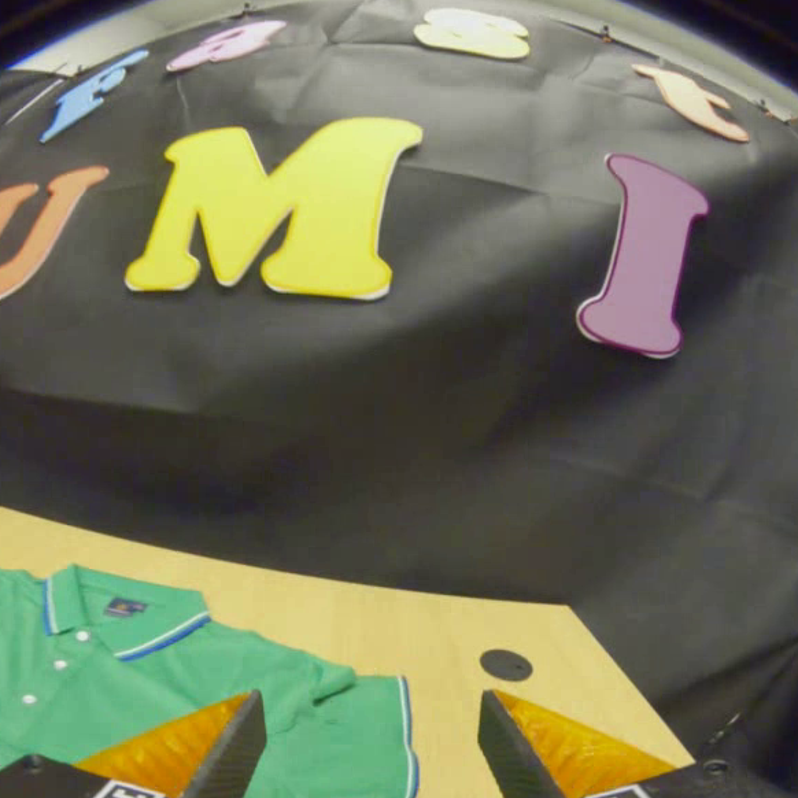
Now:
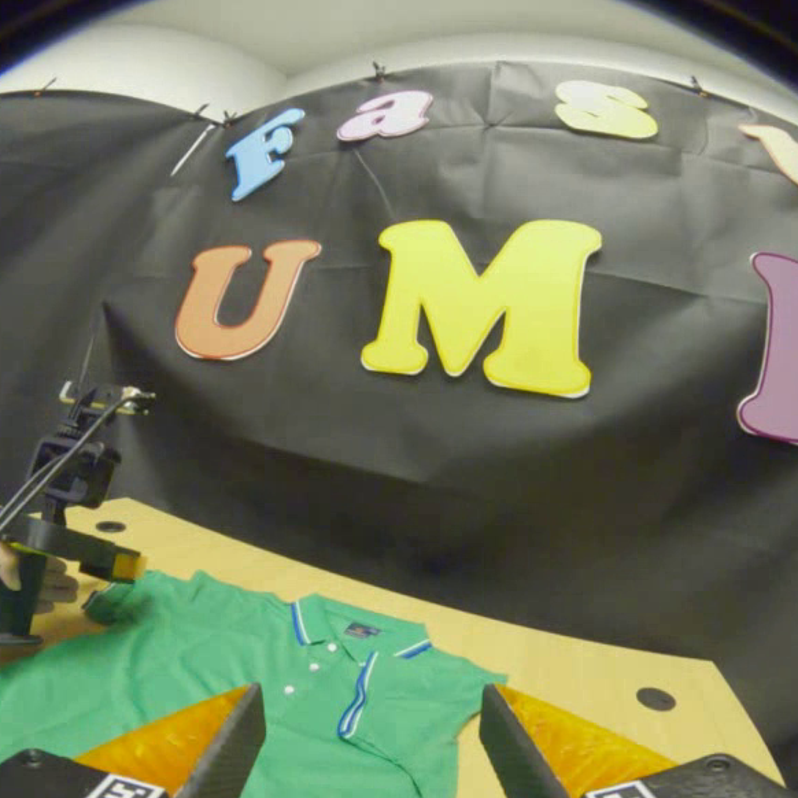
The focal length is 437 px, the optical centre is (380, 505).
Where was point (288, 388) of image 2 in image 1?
[48, 324]
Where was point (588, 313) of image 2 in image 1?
[395, 207]
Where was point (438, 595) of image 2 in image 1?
[221, 548]
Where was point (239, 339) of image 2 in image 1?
[5, 277]
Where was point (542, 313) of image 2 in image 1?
[336, 207]
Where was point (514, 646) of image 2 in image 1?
[320, 609]
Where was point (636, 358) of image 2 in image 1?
[452, 255]
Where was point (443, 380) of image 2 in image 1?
[217, 292]
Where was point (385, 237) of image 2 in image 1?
[173, 149]
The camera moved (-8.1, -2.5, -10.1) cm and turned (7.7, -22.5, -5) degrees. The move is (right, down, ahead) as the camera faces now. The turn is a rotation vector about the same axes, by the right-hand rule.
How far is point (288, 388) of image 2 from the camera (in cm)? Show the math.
In image 1: (48, 324)
Lens distortion: too large to triangulate
Estimated depth ~ 71.2 cm
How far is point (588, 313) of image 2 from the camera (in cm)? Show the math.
In image 1: (395, 207)
Lens distortion: too large to triangulate
Estimated depth ~ 49.5 cm
